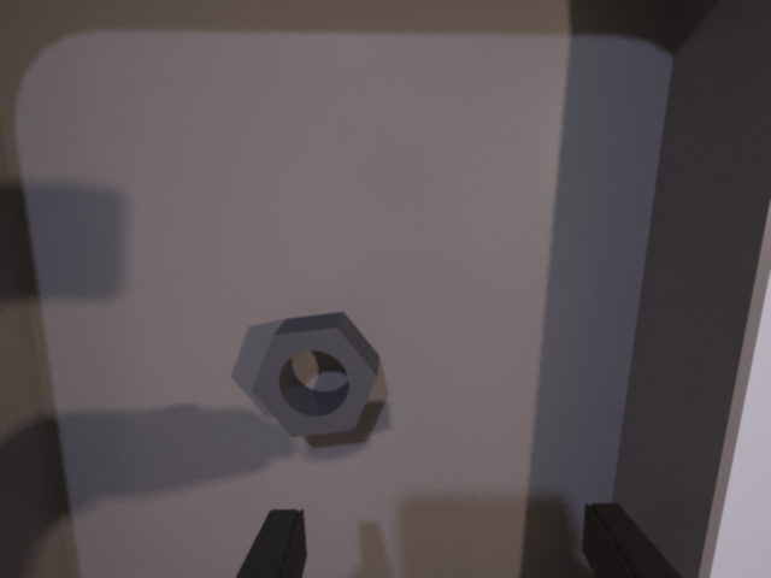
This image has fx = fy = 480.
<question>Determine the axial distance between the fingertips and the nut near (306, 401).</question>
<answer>69 mm</answer>
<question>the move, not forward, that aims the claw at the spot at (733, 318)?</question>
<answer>right: 79 mm, up: 42 mm</answer>
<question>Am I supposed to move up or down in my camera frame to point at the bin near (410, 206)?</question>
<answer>up</answer>
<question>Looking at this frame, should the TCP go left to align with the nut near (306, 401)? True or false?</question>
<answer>true</answer>
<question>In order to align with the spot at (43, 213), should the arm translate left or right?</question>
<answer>left</answer>
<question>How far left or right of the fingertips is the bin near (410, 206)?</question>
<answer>left: 5 mm</answer>
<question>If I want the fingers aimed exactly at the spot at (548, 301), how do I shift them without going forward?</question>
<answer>right: 47 mm, up: 35 mm</answer>
